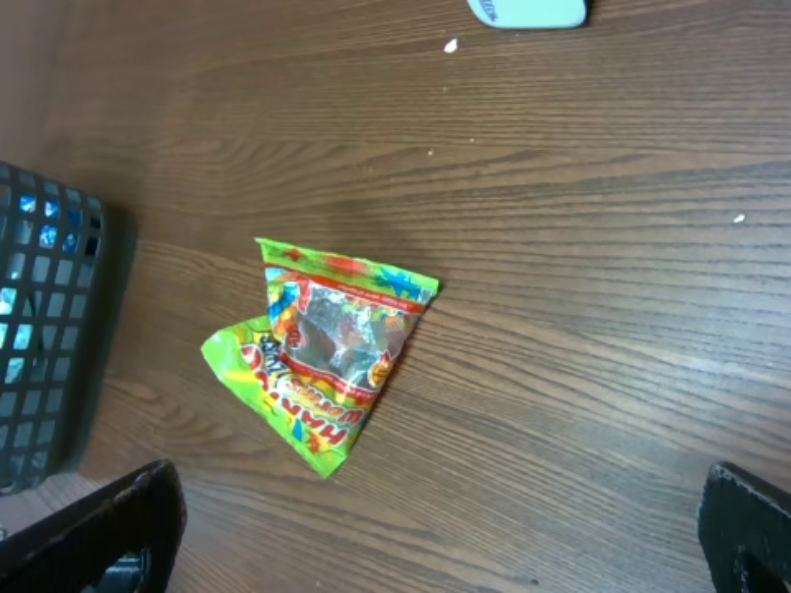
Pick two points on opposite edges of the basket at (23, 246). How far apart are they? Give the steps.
Actual size: about 35.9 cm
Edge pixels: (24, 170), (24, 488)
Size in the image = 488 - 170 = 318 px
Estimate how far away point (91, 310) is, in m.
0.615
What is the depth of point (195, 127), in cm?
61.2
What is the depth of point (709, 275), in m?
0.312
